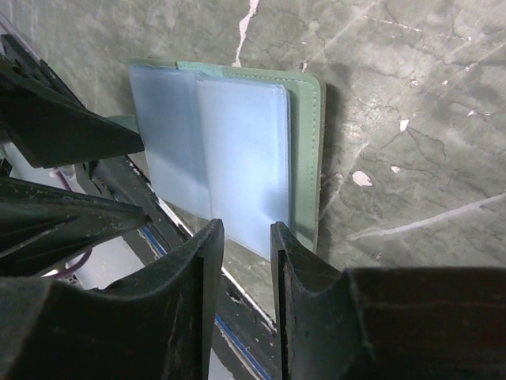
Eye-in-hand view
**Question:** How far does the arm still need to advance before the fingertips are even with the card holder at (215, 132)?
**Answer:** 4.6 centimetres from the fingertips.

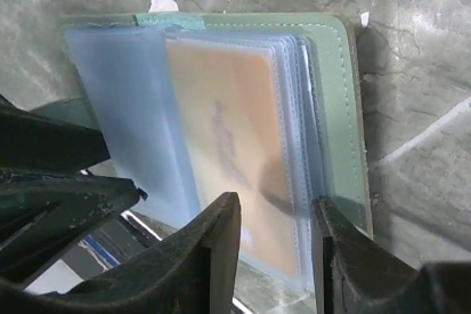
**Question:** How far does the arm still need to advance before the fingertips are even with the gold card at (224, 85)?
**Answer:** 3.2 centimetres from the fingertips.

